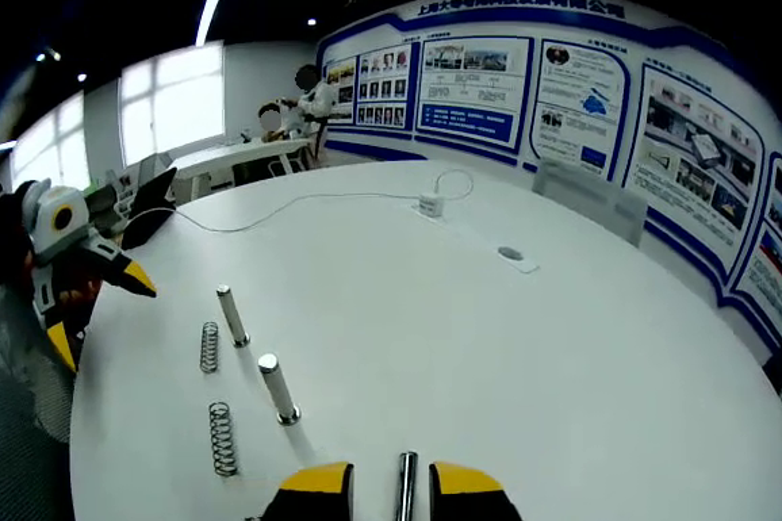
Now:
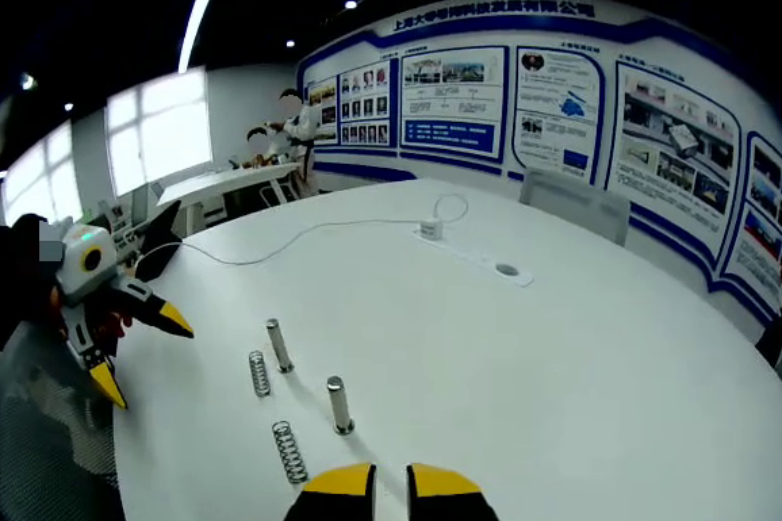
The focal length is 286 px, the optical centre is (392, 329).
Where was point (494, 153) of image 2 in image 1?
[511, 143]
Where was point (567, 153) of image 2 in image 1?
[585, 150]
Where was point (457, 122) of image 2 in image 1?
[475, 109]
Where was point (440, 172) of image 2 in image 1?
[453, 157]
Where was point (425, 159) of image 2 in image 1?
[440, 144]
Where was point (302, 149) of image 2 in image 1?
[315, 126]
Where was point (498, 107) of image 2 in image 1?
[518, 98]
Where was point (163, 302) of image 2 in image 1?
[128, 261]
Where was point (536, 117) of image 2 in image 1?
[556, 110]
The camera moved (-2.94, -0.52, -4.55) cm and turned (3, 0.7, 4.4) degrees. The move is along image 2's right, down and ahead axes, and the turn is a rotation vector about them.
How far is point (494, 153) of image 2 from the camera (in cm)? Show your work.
In image 1: (511, 143)
Lens distortion: too large to triangulate
Depth ~ 185.7 cm
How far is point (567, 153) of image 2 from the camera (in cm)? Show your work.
In image 1: (585, 150)
Lens distortion: too large to triangulate
Depth ~ 141.6 cm
